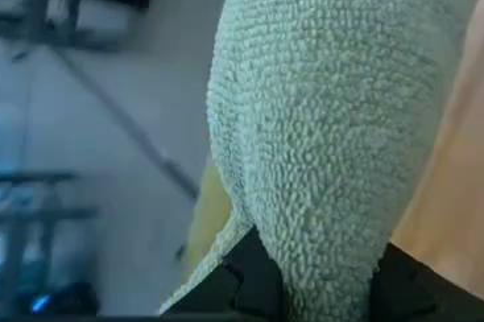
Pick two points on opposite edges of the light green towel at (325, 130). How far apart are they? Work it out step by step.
Real size ≈ 5.0 cm
Edge pixels: (207, 96), (426, 160)
Size in pixels = √((426 - 207)² + (160 - 96)²) = 228 px
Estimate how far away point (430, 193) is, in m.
0.267
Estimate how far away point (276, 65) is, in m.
0.083
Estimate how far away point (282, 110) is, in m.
0.081
